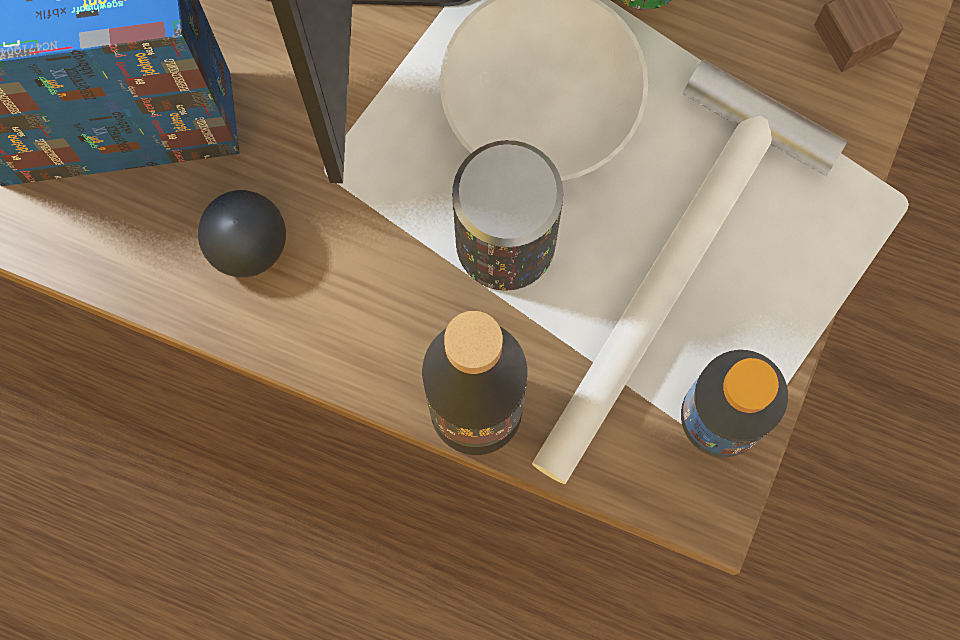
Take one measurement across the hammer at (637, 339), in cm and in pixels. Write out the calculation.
Real span ≈ 29.0 cm
Opposite edges: (557, 480), (774, 100)
Span in pixels = sqrt((774 - 557)^2 + (480 - 100)^2) = 438 px
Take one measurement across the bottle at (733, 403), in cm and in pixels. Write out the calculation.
Real span ≈ 5.3 cm
Opposite edges: (702, 372), (765, 435)
Span in pixels = sqrt((765 - 702)^2 + (435 - 372)^2) = 89 px
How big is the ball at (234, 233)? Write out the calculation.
Real span ≈ 5.5 cm
Opposite edges: (198, 233), (285, 233)
Span in pixels = 285 - 198 = 87 px
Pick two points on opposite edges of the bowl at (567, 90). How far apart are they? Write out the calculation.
Real span ≈ 13.6 cm
Opposite edges: (440, 90), (647, 90)
Span in pixels = 647 - 440 = 207 px
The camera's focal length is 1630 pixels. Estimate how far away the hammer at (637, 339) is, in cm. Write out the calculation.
Depth = focal length * real span / span in pixels = 1630 * 29.0 / 438 = 107.9 cm
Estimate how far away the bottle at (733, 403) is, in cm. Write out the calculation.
Depth = focal length * real span / span in pixels = 1630 * 5.3 / 89 = 97.1 cm
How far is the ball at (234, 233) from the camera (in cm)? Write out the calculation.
Depth = focal length * real span / span in pixels = 1630 * 5.5 / 87 = 103.0 cm
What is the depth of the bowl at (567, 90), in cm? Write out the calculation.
Depth = focal length * real span / span in pixels = 1630 * 13.6 / 207 = 107.1 cm
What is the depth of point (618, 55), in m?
1.095
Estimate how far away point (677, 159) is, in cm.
109.8
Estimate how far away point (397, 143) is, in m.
1.101
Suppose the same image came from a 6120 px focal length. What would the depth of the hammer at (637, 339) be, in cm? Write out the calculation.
Depth = focal length * real span / span in pixels = 6120 * 29.0 / 438 = 405.2 cm
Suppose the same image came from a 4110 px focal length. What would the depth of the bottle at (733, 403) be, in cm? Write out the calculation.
Depth = focal length * real span / span in pixels = 4110 * 5.3 / 89 = 244.8 cm
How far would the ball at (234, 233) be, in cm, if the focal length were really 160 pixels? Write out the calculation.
Depth = focal length * real span / span in pixels = 160 * 5.5 / 87 = 10.1 cm
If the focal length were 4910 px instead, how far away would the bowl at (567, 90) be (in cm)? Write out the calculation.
Depth = focal length * real span / span in pixels = 4910 * 13.6 / 207 = 322.6 cm
